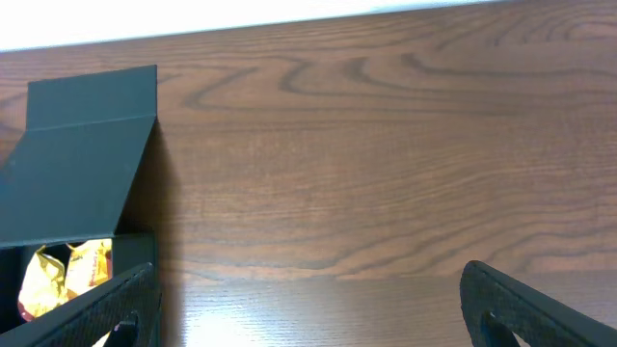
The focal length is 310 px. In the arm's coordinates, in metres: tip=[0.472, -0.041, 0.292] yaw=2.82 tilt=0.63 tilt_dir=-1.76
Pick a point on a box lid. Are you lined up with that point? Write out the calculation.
Box lid: at (67, 173)
Spot straight below the gripper: (328, 246)
Error right in the image ≈ -0.324 m
Error up in the image ≈ 0.086 m
Image right, in the arm's axes = (cos(yaw), sin(yaw)) = (cos(2.82), sin(2.82)) = (-0.949, 0.316)
Image up, in the arm's axes = (-sin(yaw), cos(yaw)) = (-0.316, -0.949)
Move = error right × image right + error up × image up = -0.324 × (-0.949, 0.316) + 0.086 × (-0.316, -0.949) = (0.280, -0.184) m
New position = tip + move = (0.472, -0.041) + (0.280, -0.184) = (0.752, -0.225) m
Distance to move = √(0.280² + (-0.184)²) = 0.335 m
Lined up (within 0.02 m)? 0.335 ≥ 0.02, so no
